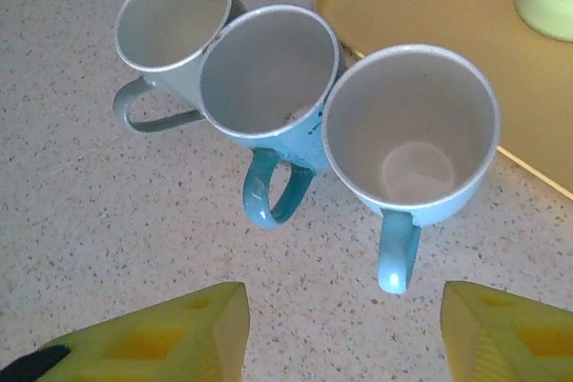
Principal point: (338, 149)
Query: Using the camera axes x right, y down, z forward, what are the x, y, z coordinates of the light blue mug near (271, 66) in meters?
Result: (-0.044, -0.054, 0.271)
